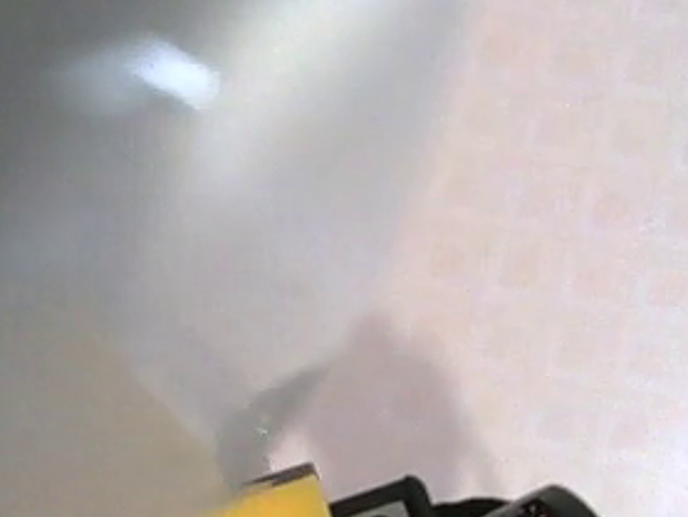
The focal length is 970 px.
What's the range from the camera to point (483,265) in inches?
27 inches.

Please report the distance between the lens and point (444,100). (Unit: inches)
27 inches.

Point (387,495) and point (652,382): which of them is farther from the lens?
Point (652,382).

How much is the distance from point (652,382) to point (483,265) in inches?
5 inches.

How far from the camera would you say point (511,466) is in inches?
27 inches.

Compute the depth of point (580,196) in camera coordinates. (Unit: inches)
28 inches.

Kindly provide the distance between point (387,495) and point (444,100). (Unit: inches)
21 inches.

